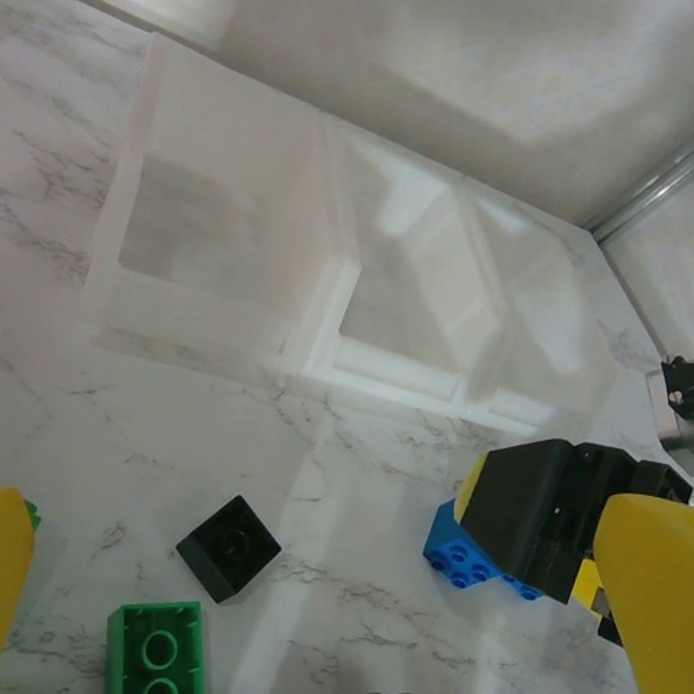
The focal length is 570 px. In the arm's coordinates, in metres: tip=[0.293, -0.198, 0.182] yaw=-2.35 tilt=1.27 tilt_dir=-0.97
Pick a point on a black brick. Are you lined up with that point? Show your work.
Black brick: pixel (227, 547)
Going straight down, the gripper lands at: (72, 676)
Offset right in the picture ≈ 0.046 m
Offset up in the picture ≈ 0.051 m
Picture right, in the arm's axes = (cos(yaw), sin(yaw)) = (cos(-2.35), sin(-2.35)) = (-0.703, -0.711)
Picture up, in the arm's axes = (-sin(yaw), cos(yaw)) = (0.711, -0.703)
Move = offset right × picture right + offset up × picture up = 0.046 × (-0.703, -0.711) + 0.051 × (0.711, -0.703) = (0.004, -0.069) m
Target = tip + move = (0.293, -0.198) + (0.004, -0.069) = (0.297, -0.267) m
Length of the move = √(0.004² + (-0.069)²) = 0.069 m
Lined up (within 0.02 m)? 0.069 ≥ 0.02, so no
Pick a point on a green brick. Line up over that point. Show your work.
Green brick: pixel (153, 651)
Going straight down, the gripper lands at: (72, 676)
Offset right in the picture ≈ 0.023 m
Offset up in the picture ≈ 0.008 m
Picture right, in the arm's axes = (cos(yaw), sin(yaw)) = (cos(-2.35), sin(-2.35)) = (-0.703, -0.711)
Picture up, in the arm's axes = (-sin(yaw), cos(yaw)) = (0.711, -0.703)
Move = offset right × picture right + offset up × picture up = 0.023 × (-0.703, -0.711) + 0.008 × (0.711, -0.703) = (-0.010, -0.022) m
Target = tip + move = (0.293, -0.198) + (-0.010, -0.022) = (0.283, -0.220) m
Length of the move = √((-0.010)² + (-0.022)²) = 0.024 m
Lined up before the move (within 0.02 m)? 0.024 ≥ 0.02, so no
